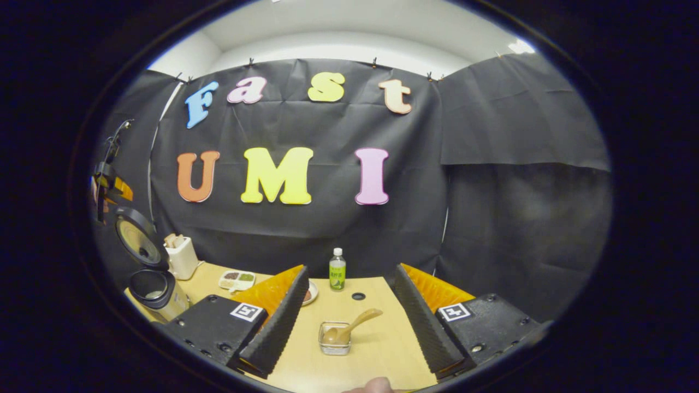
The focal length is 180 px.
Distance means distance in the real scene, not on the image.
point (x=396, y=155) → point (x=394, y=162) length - 0.049m.
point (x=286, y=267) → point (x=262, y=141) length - 0.727m.
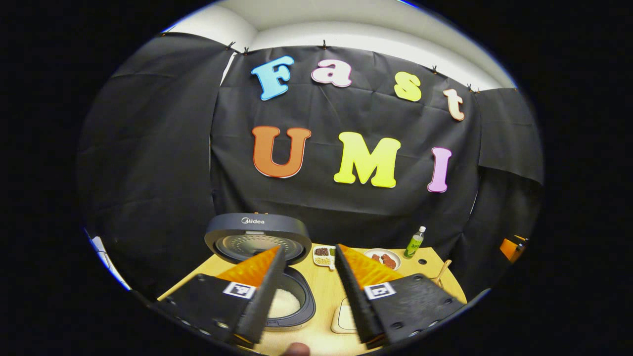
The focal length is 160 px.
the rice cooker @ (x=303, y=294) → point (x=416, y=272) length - 0.522m.
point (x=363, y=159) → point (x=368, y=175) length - 0.093m.
